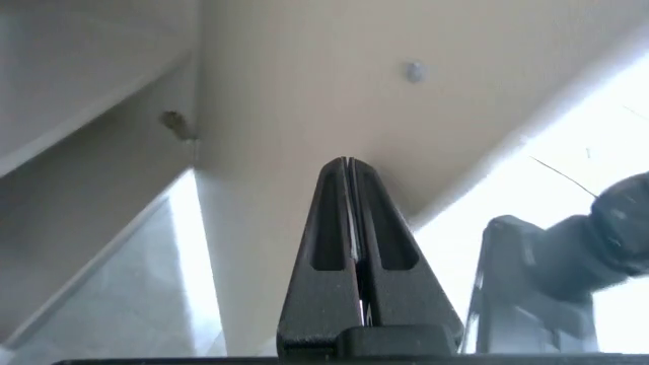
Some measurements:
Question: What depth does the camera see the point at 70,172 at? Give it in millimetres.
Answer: Somewhere near 585 mm.

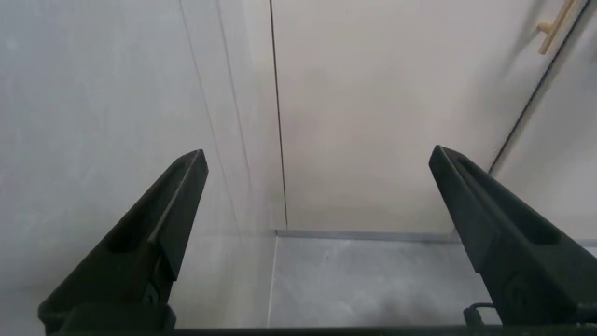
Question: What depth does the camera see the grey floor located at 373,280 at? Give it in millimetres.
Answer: Somewhere near 773 mm.

